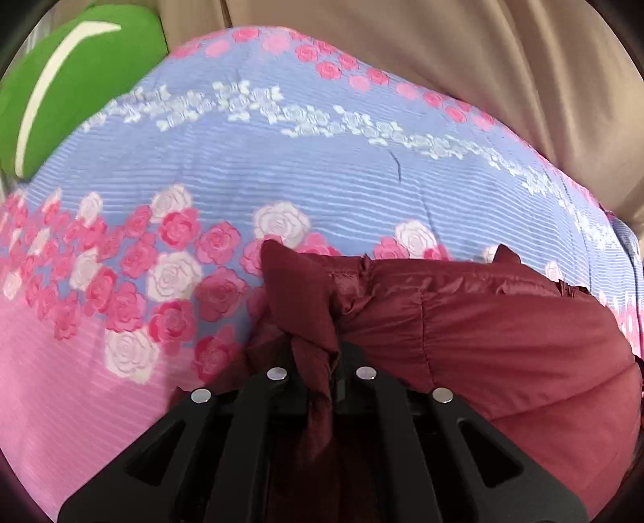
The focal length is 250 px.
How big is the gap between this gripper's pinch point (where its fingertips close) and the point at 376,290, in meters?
0.036

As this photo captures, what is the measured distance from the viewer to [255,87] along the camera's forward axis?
217 millimetres

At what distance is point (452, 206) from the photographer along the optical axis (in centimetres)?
19.9

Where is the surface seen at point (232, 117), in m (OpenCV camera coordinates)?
(-0.087, -0.143, 0.204)

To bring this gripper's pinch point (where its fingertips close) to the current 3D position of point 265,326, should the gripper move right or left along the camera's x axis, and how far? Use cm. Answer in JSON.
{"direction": "left", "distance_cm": 2.9}

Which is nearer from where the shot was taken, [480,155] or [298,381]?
[298,381]

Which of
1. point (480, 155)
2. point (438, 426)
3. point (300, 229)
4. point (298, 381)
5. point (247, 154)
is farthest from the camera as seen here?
point (480, 155)

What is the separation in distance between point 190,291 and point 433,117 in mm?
337

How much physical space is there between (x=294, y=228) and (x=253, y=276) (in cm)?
4.4

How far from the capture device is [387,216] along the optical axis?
0.184 metres

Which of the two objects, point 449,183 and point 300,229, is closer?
point 300,229

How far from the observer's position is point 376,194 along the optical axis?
19.2 centimetres

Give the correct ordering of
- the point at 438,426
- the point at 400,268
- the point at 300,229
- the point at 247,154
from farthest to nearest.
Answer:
1. the point at 247,154
2. the point at 300,229
3. the point at 400,268
4. the point at 438,426

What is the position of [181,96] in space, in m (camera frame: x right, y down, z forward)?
(-0.159, -0.190, 0.203)

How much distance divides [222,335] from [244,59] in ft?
0.983

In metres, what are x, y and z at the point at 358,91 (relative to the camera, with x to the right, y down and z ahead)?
(0.047, -0.217, 0.259)

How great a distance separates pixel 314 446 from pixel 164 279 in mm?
123

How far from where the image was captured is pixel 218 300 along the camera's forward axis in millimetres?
131

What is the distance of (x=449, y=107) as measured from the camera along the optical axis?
0.282m

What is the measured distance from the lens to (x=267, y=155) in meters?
0.191

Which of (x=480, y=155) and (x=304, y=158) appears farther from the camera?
(x=480, y=155)

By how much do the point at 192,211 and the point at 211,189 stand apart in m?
0.023

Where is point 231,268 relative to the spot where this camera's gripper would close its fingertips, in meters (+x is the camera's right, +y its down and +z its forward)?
(-0.053, -0.032, 0.012)

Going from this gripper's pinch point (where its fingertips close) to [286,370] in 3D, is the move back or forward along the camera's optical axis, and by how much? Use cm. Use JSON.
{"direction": "back", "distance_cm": 4.8}

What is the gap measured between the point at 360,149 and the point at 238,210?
13.0 centimetres

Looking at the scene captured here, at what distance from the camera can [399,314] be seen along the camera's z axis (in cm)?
12.3

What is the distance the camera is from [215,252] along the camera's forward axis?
14.5 centimetres
